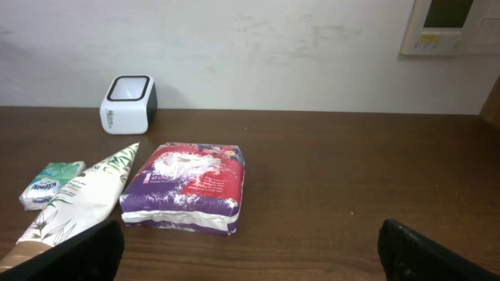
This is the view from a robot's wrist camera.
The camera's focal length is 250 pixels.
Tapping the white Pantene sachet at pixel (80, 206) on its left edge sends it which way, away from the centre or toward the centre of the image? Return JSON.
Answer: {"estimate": "toward the centre"}
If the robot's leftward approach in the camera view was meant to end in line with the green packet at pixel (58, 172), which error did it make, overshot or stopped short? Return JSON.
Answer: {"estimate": "stopped short"}
